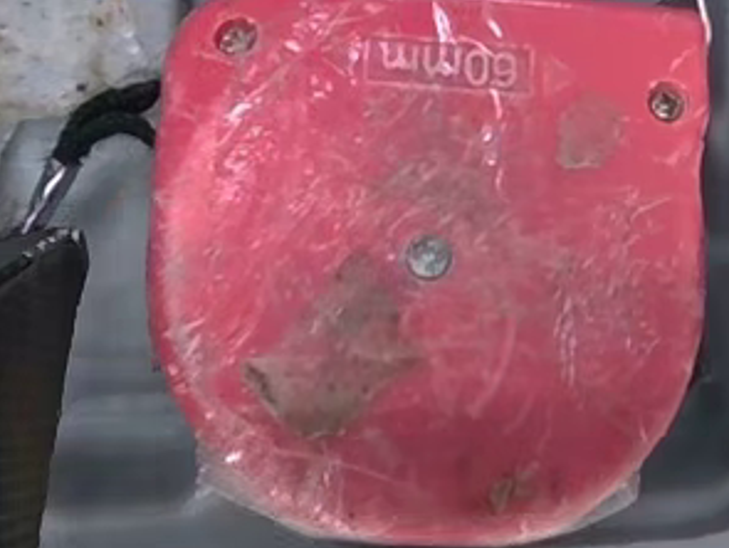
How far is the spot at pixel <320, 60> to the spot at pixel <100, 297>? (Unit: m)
around 0.043 m
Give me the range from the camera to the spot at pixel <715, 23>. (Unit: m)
around 0.111 m
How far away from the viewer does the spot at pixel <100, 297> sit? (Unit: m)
around 0.116 m
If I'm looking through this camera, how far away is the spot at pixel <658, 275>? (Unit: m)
around 0.093 m
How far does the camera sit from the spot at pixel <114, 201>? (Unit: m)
around 0.114 m
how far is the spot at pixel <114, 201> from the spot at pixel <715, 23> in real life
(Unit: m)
around 0.073 m
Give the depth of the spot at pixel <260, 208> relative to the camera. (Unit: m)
around 0.090 m
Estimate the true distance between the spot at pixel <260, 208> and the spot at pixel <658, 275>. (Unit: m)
around 0.038 m
